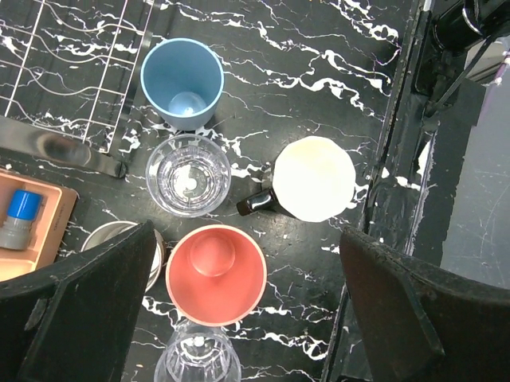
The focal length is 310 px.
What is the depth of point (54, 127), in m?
0.38
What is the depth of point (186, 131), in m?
0.40
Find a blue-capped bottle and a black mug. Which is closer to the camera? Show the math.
Blue-capped bottle: pixel (20, 215), depth ~ 34.0 cm
Black mug: pixel (313, 177), depth ~ 30.4 cm
Comparison: 30.4 < 34.0
Answer: black mug
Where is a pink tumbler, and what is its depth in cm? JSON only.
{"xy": [216, 273], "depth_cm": 39.4}
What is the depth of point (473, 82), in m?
0.46
